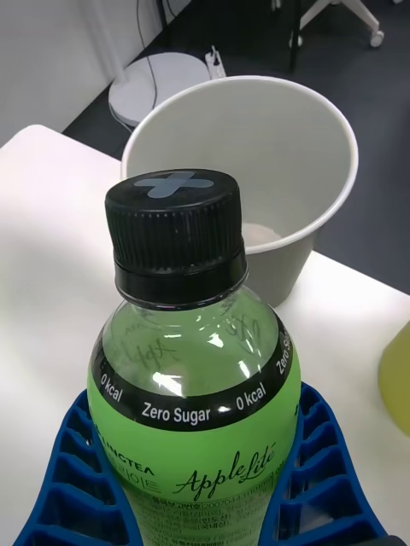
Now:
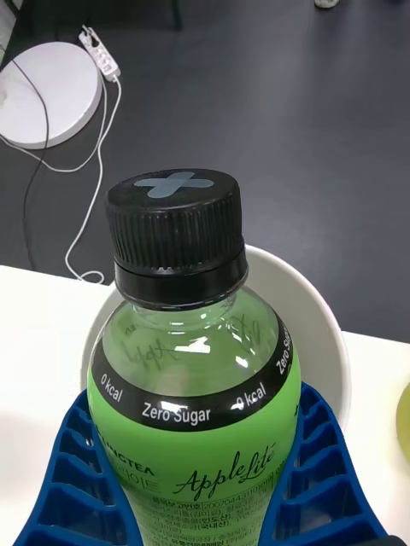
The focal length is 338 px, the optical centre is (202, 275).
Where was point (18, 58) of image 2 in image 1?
[151, 56]
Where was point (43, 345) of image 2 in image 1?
[91, 207]
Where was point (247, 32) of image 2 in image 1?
[349, 90]
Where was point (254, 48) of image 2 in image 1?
[351, 103]
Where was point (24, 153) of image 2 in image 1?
[123, 126]
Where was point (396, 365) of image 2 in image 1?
[398, 311]
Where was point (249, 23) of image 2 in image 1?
[354, 83]
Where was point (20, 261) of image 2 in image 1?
hidden
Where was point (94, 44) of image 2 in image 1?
[215, 63]
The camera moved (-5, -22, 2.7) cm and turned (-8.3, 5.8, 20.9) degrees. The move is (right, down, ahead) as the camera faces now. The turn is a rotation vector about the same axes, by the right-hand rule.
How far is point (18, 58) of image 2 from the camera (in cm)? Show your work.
Same point in image 1: (151, 56)
Lens distortion: too large to triangulate
Estimated depth: about 162.4 cm
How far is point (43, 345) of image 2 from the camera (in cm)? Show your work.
Same point in image 1: (91, 207)
Lens distortion: small
With the camera's turn undone = (91, 207) rotated by (8.3, -5.8, -20.9) degrees = (20, 206)
Parallax in y = 206 - 345 = -139 px
Pixels from centre = 206 - 275 = -69 px
Depth = (focal length * move down - pixels from centre * move ahead) / parallax = (338 * (-22) - (-69) * 2.7) / (-139) = (-7436 - (-186.3)) / (-139) = -7249.7 / (-139) = 52.2 cm
